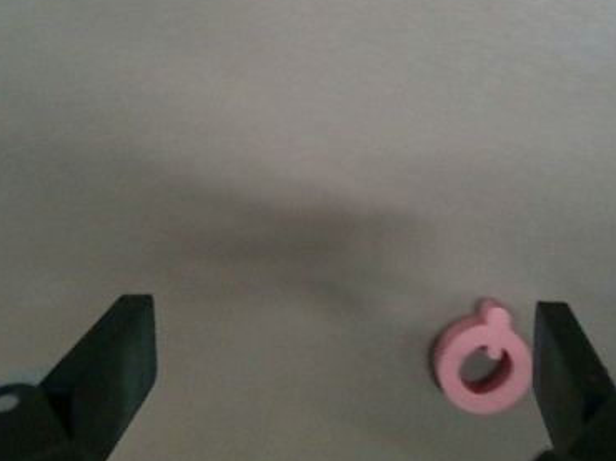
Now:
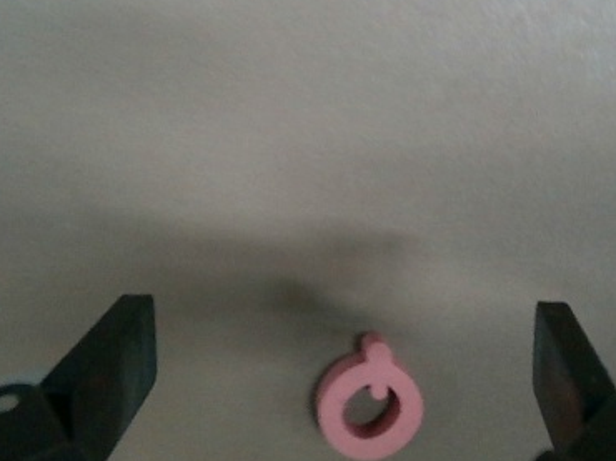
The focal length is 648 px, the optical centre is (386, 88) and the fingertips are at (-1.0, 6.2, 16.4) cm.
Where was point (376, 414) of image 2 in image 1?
[488, 373]
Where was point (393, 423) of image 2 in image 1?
[504, 382]
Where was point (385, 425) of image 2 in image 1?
[495, 383]
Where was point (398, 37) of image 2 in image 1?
[544, 30]
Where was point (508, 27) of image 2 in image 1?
out of view
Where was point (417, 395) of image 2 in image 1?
[527, 358]
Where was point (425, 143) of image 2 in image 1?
[556, 130]
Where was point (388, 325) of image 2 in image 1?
[503, 294]
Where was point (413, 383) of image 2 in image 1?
[525, 347]
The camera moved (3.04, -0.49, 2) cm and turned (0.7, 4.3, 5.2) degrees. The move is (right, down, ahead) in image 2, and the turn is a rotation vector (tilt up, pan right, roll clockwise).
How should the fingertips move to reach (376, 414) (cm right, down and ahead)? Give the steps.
Same point in image 1: (488, 373)
Lens distortion: small
Without the rotation = (488, 373) rotated by (-0.7, -4.3, -5.2) degrees = (465, 371)
Shift in x = 465 - 376 = 89 px
Pixels from centre = 465 - 386 = 79 px
Depth = (focal length * move right - pixels from centre * move ahead) / shift = (648 * 3.04 - 79 * 2) / 89 = (1969.92 - 158) / 89 = 1811.92 / 89 = 20.4 cm
Right of the camera = (x - centre x) * depth / focal length = (376 - 386) * 20.4 / 648 = -0.3 cm
Down from the camera = (y - centre y) * depth / focal length = (414 - 88) * 20.4 / 648 = 10.3 cm
From the fingertips = (right, down, depth) - fingertips = (-0.3, 10.3, 20.4) - (-1.0, 6.2, 16.4) = (0.7, 4.1, 4.0) cm
If I closed now, would that point be between the fingertips? no
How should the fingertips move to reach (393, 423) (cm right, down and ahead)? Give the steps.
Same point in image 1: (504, 382)
Lens distortion: small
Without the rotation = (504, 382) rotated by (-0.7, -4.3, -5.2) degrees = (481, 378)
Shift in x = 481 - 393 = 88 px
Pixels from centre = 481 - 386 = 95 px
Depth = (focal length * move right - pixels from centre * move ahead) / shift = (648 * 3.04 - 95 * 2) / 88 = (1969.92 - 190) / 88 = 1779.92 / 88 = 20.2 cm
Right of the camera = (x - centre x) * depth / focal length = (393 - 386) * 20.2 / 648 = 0.2 cm
Down from the camera = (y - centre y) * depth / focal length = (423 - 88) * 20.2 / 648 = 10.4 cm
From the fingertips = (right, down, depth) - fingertips = (0.2, 10.4, 20.2) - (-1.0, 6.2, 16.4) = (1.2, 4.2, 3.8) cm
If I closed now, would that point be between the fingertips? no
